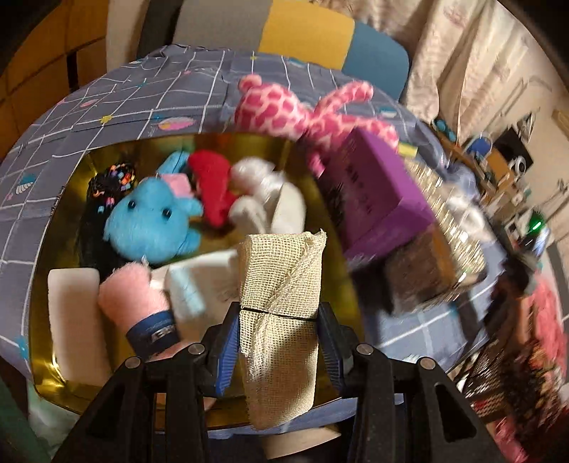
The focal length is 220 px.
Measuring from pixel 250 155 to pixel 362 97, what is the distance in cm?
18.7

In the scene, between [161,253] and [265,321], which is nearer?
[265,321]

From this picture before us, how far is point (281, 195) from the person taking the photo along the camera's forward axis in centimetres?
19.6

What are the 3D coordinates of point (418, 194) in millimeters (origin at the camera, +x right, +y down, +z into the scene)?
(111, -43, 145)

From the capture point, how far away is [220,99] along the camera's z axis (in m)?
0.358

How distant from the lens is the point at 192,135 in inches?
8.50

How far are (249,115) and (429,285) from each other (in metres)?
0.267

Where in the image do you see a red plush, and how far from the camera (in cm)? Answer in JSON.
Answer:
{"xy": [210, 185], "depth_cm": 20.3}

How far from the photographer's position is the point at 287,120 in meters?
0.228

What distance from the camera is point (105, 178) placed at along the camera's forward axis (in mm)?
178

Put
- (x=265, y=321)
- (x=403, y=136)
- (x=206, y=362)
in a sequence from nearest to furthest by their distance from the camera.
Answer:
(x=206, y=362), (x=265, y=321), (x=403, y=136)

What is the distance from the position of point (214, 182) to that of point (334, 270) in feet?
0.467

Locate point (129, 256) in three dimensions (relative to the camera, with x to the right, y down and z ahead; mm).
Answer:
(-116, 6, 142)

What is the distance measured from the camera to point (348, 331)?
0.088 m

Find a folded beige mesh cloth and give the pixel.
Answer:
(281, 306)

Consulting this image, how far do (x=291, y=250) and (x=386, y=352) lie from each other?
0.172 m

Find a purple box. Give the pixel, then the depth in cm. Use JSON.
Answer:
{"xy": [373, 192], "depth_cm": 15.2}

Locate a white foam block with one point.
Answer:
[73,313]

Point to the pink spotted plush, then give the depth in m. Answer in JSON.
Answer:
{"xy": [302, 110], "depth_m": 0.236}

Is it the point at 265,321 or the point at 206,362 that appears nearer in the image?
the point at 206,362

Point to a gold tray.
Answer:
[46, 249]

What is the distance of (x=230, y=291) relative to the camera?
0.159 m

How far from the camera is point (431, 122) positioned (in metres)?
0.863
